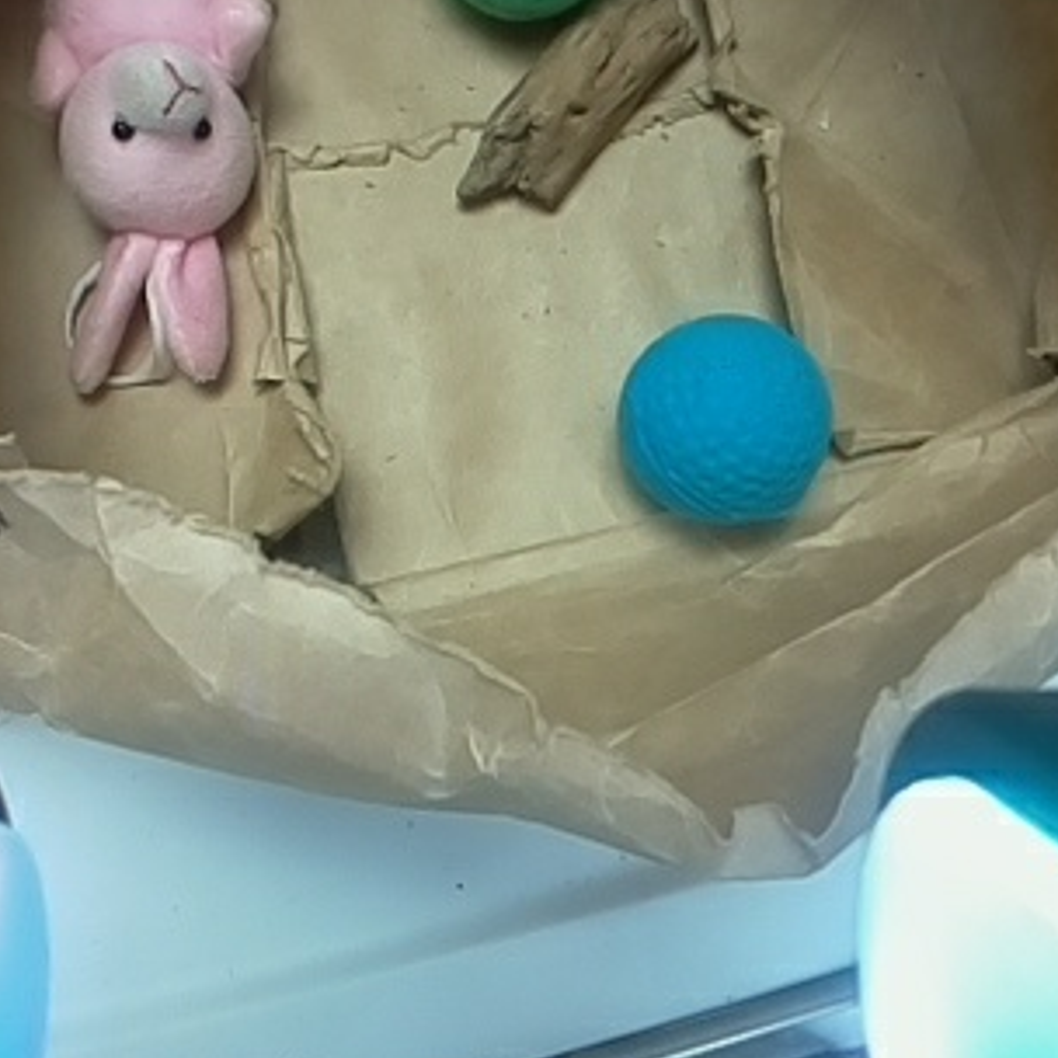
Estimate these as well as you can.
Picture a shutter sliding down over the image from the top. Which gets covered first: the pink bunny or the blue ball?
The pink bunny.

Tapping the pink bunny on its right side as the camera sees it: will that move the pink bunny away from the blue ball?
Yes.

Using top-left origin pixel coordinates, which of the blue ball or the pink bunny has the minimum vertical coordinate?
The pink bunny.

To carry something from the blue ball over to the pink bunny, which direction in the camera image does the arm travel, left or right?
Left.

